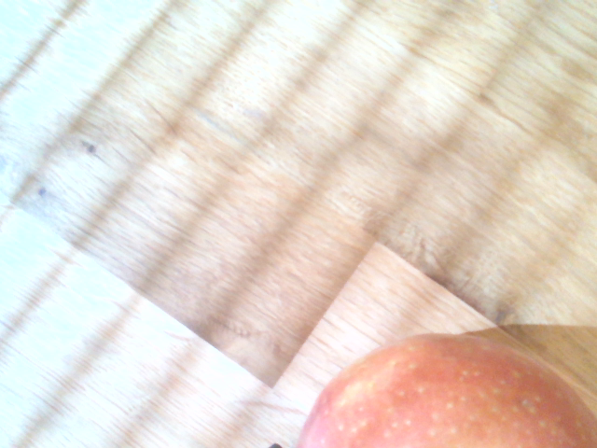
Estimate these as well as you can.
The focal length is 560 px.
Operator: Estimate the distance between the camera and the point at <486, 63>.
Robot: Looks like 16.4 centimeters.
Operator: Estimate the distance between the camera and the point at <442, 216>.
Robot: Looks like 16.1 centimeters.
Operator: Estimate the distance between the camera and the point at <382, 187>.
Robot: Looks like 16.1 centimeters.
